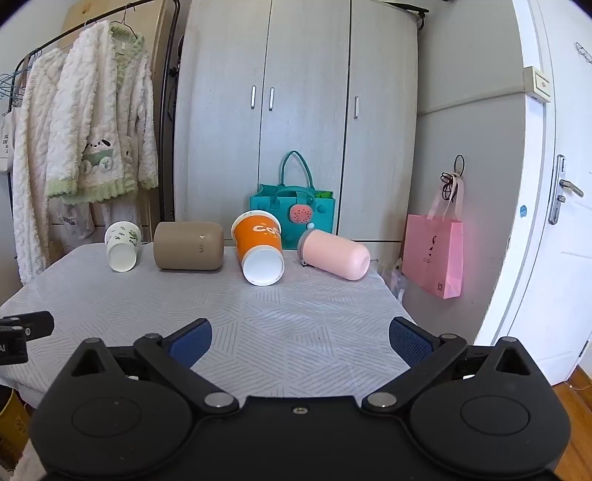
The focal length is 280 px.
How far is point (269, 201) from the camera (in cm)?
90.7
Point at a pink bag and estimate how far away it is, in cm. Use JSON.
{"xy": [432, 254], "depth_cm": 89.9}
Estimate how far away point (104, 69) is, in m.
0.538
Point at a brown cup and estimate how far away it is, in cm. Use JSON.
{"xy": [184, 246], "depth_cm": 37.8}
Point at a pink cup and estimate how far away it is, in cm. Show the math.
Position in the image: (344, 258)
Endpoints: (298, 243), (368, 266)
Size in pixels = sqrt((368 - 298)^2 + (266 - 243)^2) = 74 px
True size ≈ 12.0 cm
Distance from the camera = focal length * true size / size in pixels = 280 * 12.0 / 74 = 45.4 cm
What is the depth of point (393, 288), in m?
1.227
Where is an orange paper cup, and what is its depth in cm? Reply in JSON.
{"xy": [255, 231], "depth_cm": 41.1}
